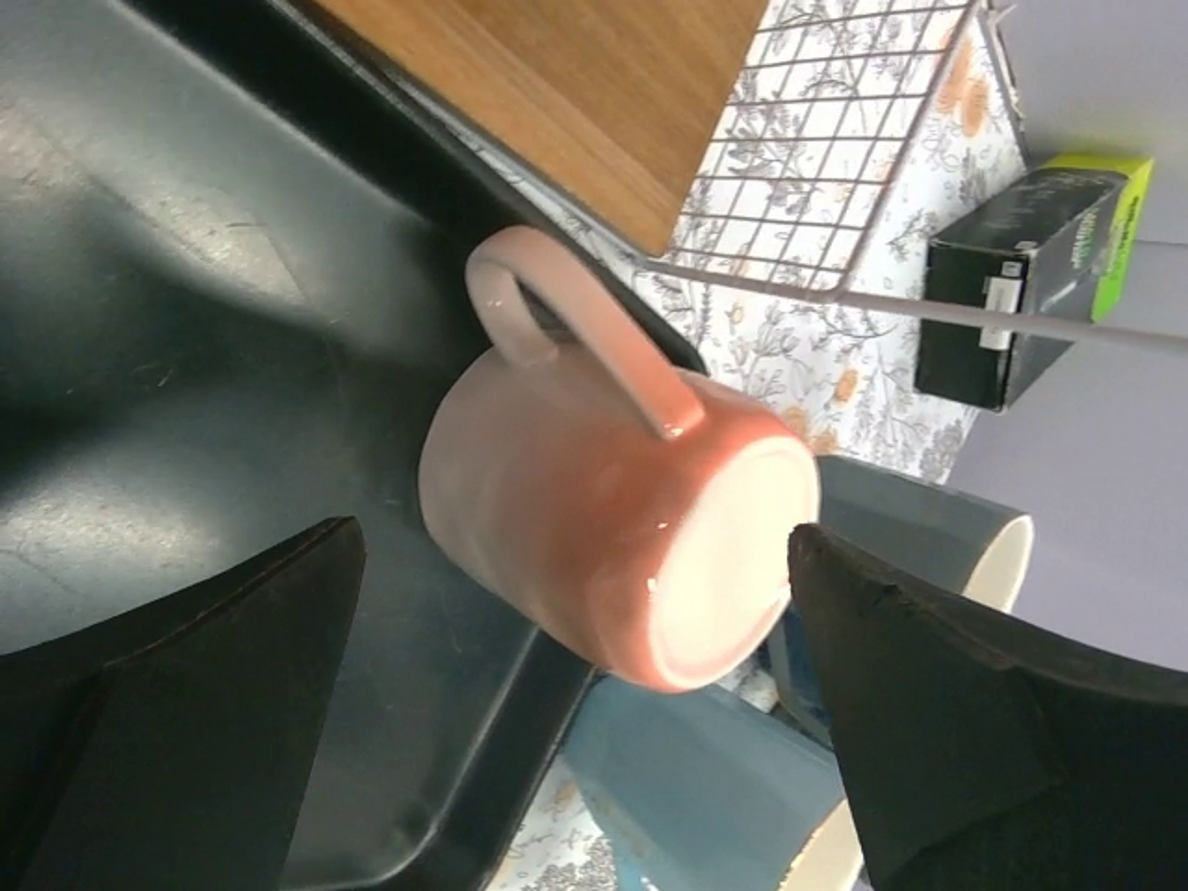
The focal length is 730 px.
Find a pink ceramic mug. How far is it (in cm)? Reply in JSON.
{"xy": [613, 539], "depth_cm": 16.5}
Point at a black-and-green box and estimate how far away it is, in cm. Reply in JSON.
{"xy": [1031, 260], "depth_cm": 36.6}
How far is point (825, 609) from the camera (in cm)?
12.8
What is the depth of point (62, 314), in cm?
14.8
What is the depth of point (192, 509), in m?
0.179
